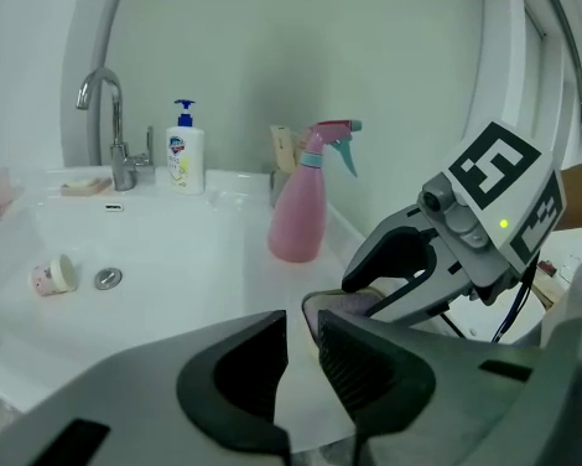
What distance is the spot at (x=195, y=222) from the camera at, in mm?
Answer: Approximately 326 mm.
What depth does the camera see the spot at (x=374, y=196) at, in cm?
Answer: Approximately 75.2 cm.
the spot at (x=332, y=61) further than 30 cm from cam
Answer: Yes.
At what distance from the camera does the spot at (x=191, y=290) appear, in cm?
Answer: Approximately 20.5 cm.
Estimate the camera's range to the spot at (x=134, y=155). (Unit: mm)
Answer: Approximately 353 mm.
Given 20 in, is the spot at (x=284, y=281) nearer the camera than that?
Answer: Yes.
